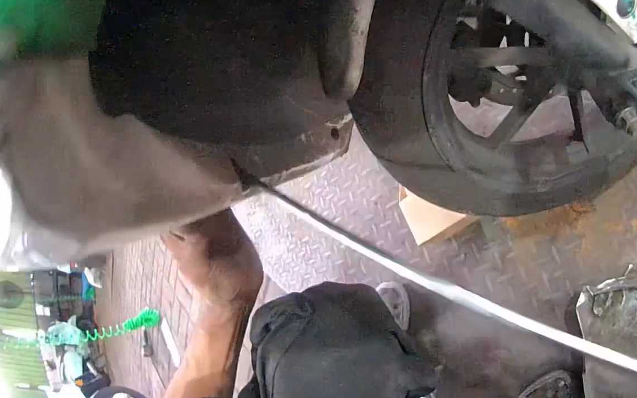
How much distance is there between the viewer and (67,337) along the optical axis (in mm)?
4962

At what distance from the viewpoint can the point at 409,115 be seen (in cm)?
27.6

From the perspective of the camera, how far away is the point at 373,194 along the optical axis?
716mm

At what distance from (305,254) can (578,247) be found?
628 millimetres

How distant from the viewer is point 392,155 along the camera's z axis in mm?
314

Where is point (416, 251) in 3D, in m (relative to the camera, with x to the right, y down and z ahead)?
(0.180, 0.100, 0.620)

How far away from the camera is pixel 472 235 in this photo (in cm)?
54.2

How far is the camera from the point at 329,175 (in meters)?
0.82

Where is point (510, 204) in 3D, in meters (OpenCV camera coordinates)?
(0.229, 0.014, 0.371)

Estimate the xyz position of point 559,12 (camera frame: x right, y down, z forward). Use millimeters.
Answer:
(131, -96, 132)

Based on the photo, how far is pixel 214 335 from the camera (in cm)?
30.2

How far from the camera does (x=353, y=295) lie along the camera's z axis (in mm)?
264

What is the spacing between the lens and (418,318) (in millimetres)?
599

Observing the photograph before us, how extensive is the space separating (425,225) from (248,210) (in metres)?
0.69
